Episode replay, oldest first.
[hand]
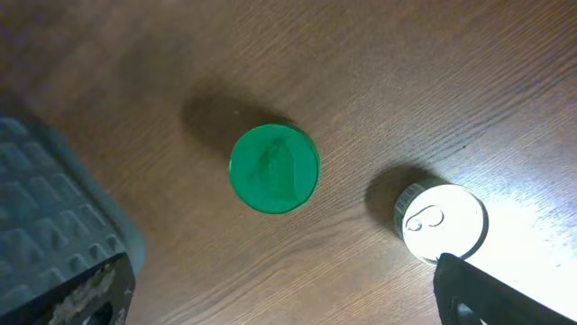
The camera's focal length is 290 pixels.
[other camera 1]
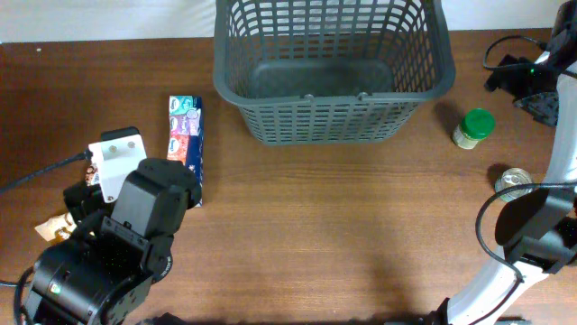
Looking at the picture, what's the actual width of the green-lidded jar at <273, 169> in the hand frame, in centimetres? ~6.5 centimeters
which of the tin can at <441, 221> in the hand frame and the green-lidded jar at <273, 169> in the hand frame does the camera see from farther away the tin can
